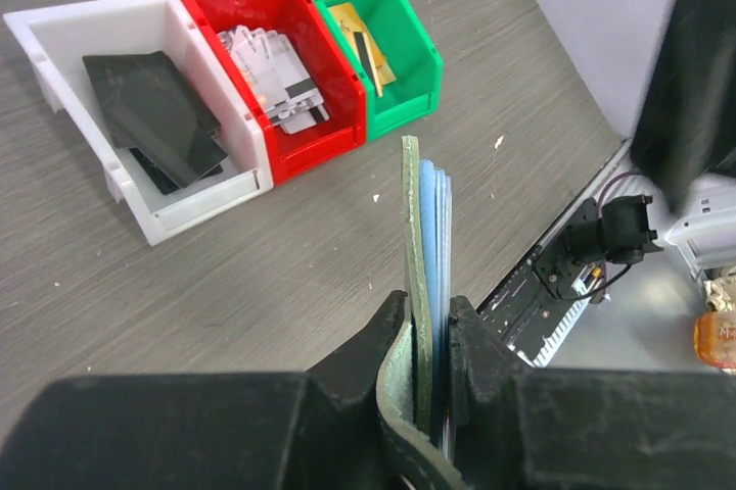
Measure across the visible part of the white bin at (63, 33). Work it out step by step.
Real size ≈ 12.4 cm
Edges: (84, 135), (213, 54)
Size in the image = √((213 − 84)² + (135 − 54)²) = 152 px
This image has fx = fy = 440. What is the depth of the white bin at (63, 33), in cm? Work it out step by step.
Distance from the camera = focal length × real size / size in the image = 440 × 12.4 / 152 = 35.9 cm
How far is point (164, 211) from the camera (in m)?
0.366
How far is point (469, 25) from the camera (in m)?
0.681
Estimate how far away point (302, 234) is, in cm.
47.1
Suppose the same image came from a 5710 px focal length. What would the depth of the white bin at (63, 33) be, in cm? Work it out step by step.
Distance from the camera = focal length × real size / size in the image = 5710 × 12.4 / 152 = 465.8 cm
